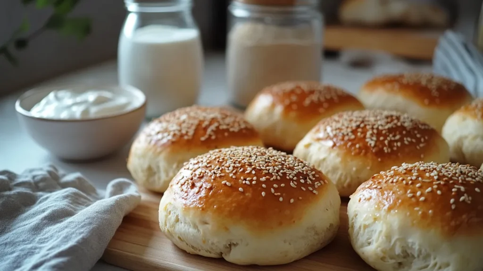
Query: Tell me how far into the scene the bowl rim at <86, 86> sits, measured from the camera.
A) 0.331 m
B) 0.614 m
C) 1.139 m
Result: B
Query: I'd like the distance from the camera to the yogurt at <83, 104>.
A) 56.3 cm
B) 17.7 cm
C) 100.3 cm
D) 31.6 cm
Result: A
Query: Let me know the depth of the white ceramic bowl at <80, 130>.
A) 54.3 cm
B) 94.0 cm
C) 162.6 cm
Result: A
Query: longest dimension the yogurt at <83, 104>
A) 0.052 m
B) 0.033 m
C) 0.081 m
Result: C
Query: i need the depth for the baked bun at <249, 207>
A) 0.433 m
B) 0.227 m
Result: A
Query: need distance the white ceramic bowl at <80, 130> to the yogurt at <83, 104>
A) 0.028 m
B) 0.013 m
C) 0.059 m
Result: A
